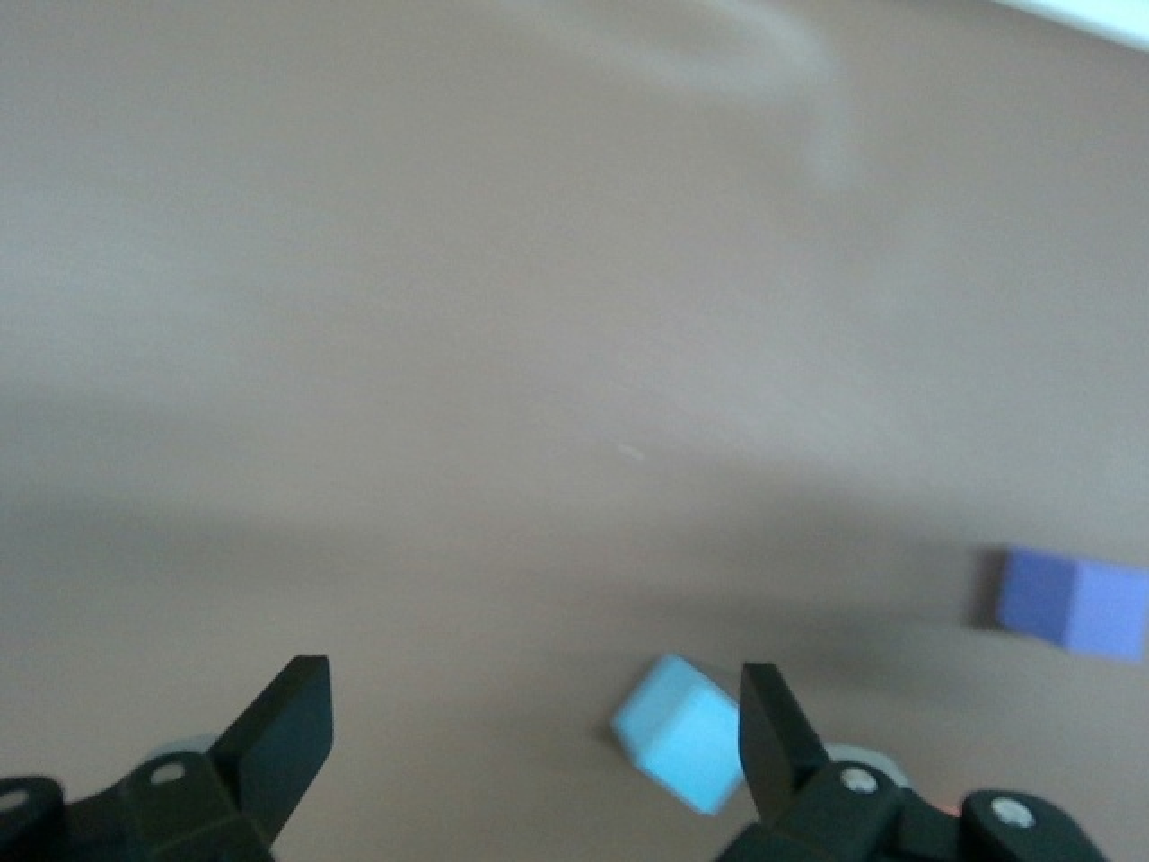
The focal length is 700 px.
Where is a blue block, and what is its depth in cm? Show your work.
Position in the image: (675, 726)
Edge pixels: (654, 778), (722, 692)
Apparent span = √((722 − 654)² + (778 − 692)²) = 110 px
True span ≈ 6.6 cm
Depth = focal length × true span / apparent span = 700 × 6.6 / 110 = 42.0 cm
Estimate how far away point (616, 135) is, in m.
0.45
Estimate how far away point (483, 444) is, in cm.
44.2
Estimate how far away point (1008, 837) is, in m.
0.09
